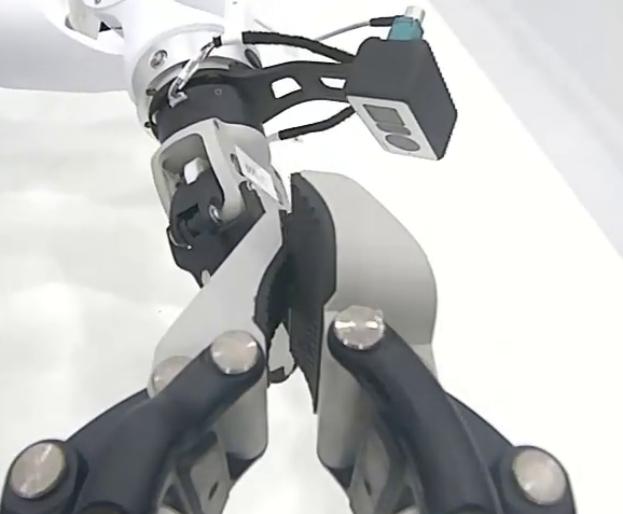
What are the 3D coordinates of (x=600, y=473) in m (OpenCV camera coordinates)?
(0.227, 0.172, 0.436)

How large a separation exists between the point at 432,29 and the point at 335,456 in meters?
0.611

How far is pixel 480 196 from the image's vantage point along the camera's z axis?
524mm

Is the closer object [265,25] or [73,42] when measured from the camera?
[73,42]

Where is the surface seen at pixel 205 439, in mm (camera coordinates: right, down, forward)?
(-16, 27, 81)

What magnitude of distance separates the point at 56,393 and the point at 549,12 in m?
1.478

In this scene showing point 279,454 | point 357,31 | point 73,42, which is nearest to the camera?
point 73,42

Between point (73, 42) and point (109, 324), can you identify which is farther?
point (109, 324)

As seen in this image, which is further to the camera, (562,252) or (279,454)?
(562,252)

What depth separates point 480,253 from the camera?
501mm

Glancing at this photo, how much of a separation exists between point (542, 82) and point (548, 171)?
0.876 metres

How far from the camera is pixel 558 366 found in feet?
1.527

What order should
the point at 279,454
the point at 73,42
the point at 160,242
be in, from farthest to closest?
the point at 160,242
the point at 279,454
the point at 73,42

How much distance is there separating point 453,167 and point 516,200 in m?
0.071

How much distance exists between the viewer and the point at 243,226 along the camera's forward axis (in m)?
0.229

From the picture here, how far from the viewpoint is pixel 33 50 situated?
11.40 inches

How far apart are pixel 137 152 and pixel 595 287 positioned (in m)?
0.462

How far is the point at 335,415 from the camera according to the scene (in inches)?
3.61

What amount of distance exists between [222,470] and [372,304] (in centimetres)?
3.5

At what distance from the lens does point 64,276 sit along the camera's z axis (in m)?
0.476

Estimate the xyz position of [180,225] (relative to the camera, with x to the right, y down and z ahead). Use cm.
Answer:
(-5.8, -1.2, 23.0)

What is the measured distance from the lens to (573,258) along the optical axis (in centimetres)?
49.9

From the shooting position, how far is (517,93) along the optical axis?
1250 millimetres
